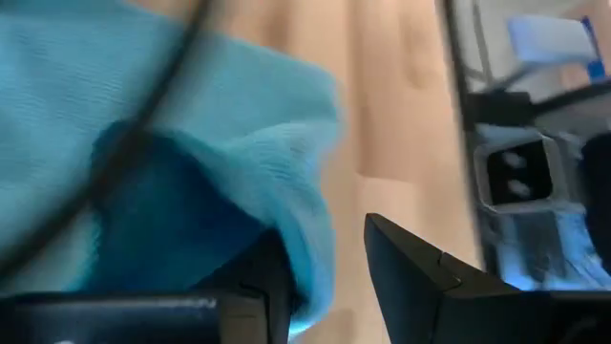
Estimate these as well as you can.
1. How much further along its pointing direction must the tool tip go to reach the level of the teal towel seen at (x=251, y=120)?
2.0 inches.
2. Determine if the teal towel is positioned left of the end effector. (Y/N)
Y.
